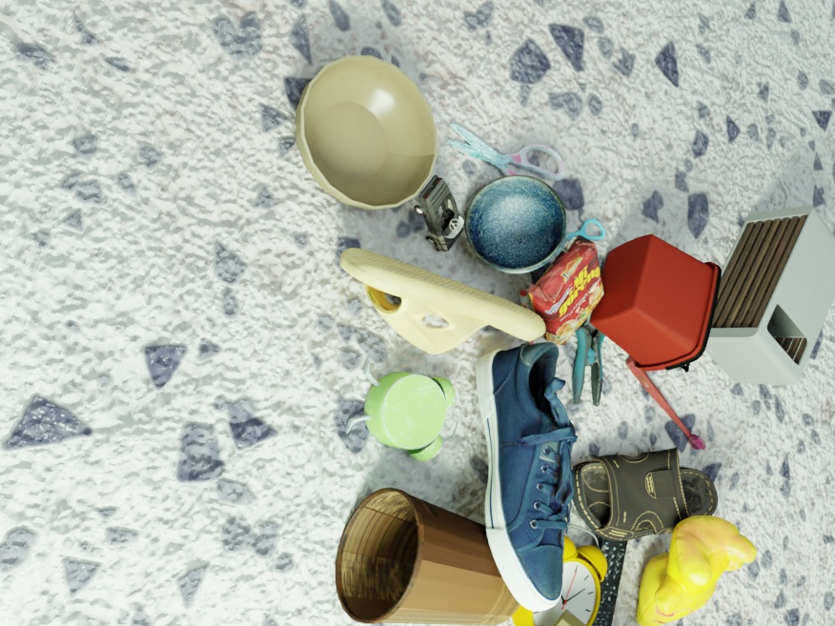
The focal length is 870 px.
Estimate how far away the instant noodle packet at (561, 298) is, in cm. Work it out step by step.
Endpoints: (533, 311), (597, 250)
True size: about 10.4 cm
Size in pixels = sqrt((597 - 533)^2 + (311 - 250)^2) = 88 px
Distance = focal length * true size / size in pixels = 870 * 10.4 / 88 = 102.8 cm
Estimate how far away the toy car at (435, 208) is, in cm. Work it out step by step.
Endpoints: (426, 184), (452, 246)
True size: about 7.2 cm
Size in pixels = sqrt((452 - 426)^2 + (246 - 184)^2) = 67 px
Distance = focal length * true size / size in pixels = 870 * 7.2 / 67 = 93.5 cm
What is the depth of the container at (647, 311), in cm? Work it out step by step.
Endpoints: (671, 244), (642, 368)
True size: about 16.4 cm
Size in pixels = sqrt((671 - 642)^2 + (368 - 244)^2) = 127 px
Distance = focal length * true size / size in pixels = 870 * 16.4 / 127 = 112.3 cm
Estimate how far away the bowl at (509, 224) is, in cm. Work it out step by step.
Endpoints: (464, 224), (566, 224)
True size: about 11.7 cm
Size in pixels = 566 - 464 = 102 px
Distance = focal length * true size / size in pixels = 870 * 11.7 / 102 = 99.8 cm
